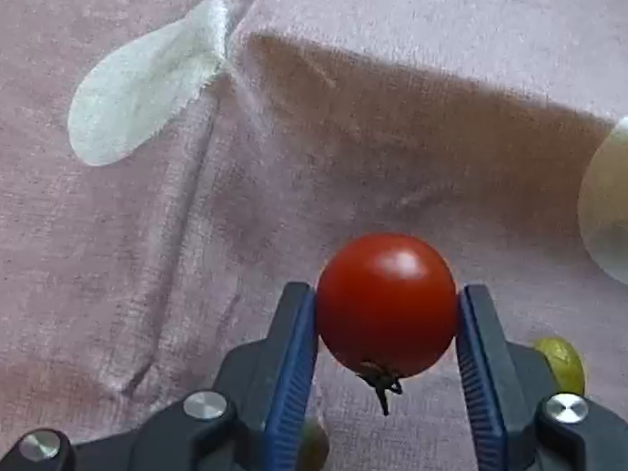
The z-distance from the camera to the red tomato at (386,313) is 4.3 inches.
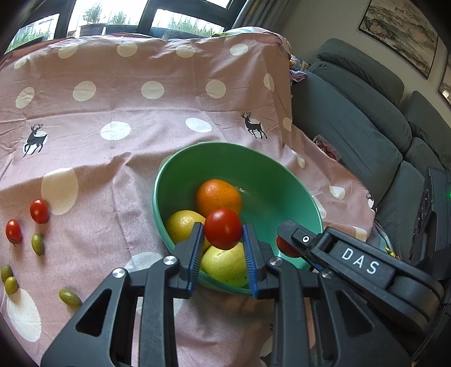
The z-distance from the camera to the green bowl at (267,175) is 10.2 inches.
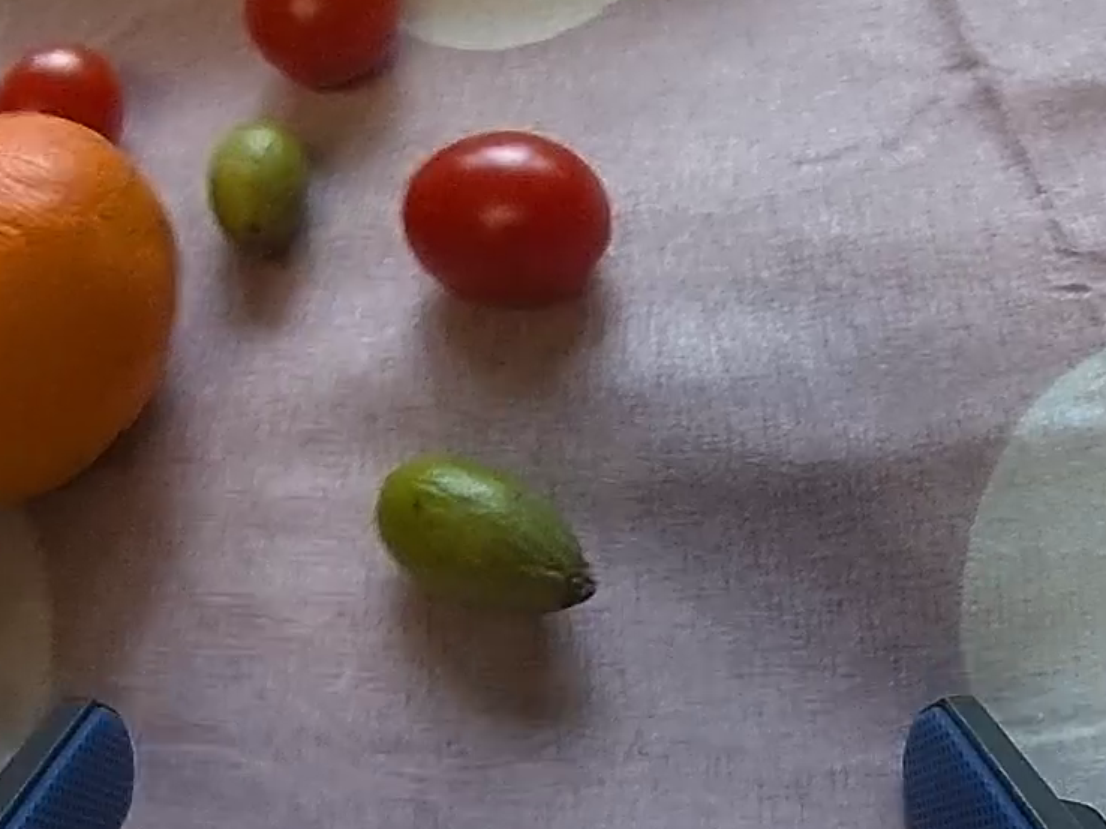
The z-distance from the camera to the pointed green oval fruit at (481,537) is 4.4 inches.
